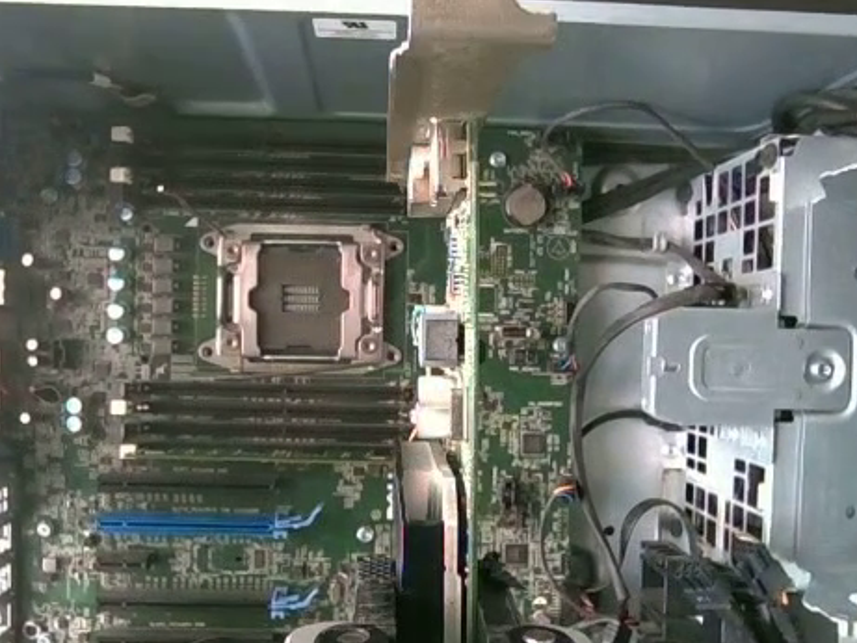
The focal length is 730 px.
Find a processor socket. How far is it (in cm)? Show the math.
Pixel: (300, 301)
Opposite edges: (218, 299), (383, 299)
Size in pixels = 383 - 218 = 165 px
Real size ≈ 8.4 cm
Distance from the camera = focal length × real size / size in pixels = 730 × 8.4 / 165 = 37.2 cm
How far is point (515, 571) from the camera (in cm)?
38.2
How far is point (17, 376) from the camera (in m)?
0.364
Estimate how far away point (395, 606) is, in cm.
12.6
